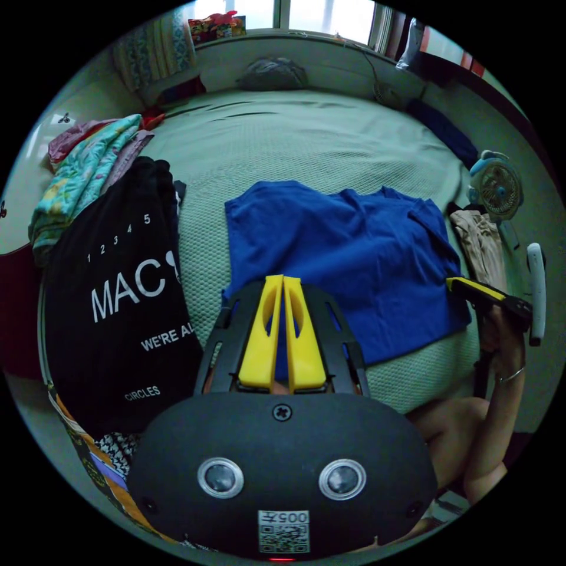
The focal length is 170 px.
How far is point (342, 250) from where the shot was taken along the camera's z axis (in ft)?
0.932

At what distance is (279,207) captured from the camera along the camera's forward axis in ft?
0.978

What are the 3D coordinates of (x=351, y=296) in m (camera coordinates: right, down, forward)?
(0.120, 0.015, 0.280)

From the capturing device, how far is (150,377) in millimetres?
174

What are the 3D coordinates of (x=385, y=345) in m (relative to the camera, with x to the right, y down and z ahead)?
(0.191, 0.110, 0.268)

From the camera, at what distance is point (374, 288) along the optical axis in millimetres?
282

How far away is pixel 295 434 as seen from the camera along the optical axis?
0.042 meters

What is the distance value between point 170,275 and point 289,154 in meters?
0.435

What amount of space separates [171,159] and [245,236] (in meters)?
0.484

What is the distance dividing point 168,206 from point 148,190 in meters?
0.048

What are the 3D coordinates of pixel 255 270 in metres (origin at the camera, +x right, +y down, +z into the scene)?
(-0.047, -0.028, 0.271)

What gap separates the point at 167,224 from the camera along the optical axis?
208 mm

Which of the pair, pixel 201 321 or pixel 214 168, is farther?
pixel 214 168

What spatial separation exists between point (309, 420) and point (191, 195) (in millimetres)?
457

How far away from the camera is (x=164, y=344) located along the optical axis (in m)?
0.187

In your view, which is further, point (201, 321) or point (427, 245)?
point (427, 245)

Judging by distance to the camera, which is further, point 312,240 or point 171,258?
point 312,240

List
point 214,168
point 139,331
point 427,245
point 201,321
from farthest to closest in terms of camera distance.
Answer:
1. point 214,168
2. point 427,245
3. point 201,321
4. point 139,331

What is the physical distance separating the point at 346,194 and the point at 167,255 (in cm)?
38.0

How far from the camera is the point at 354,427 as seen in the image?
42 mm

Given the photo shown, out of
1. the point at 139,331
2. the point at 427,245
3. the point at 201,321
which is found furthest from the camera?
the point at 427,245

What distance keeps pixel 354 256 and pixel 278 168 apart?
29.0 centimetres

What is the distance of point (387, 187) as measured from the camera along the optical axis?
0.367 m
